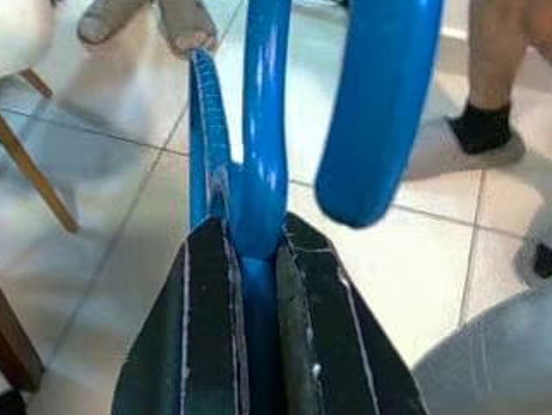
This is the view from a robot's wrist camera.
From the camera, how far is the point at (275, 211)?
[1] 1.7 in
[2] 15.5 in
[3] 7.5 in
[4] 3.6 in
4
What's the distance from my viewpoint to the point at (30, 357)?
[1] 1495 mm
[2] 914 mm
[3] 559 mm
2
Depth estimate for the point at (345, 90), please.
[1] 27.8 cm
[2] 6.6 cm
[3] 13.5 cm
2
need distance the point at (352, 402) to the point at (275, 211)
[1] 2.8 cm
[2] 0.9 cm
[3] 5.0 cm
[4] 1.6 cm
1
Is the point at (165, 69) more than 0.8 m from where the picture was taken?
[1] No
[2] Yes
2
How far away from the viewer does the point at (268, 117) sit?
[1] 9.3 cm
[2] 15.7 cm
1
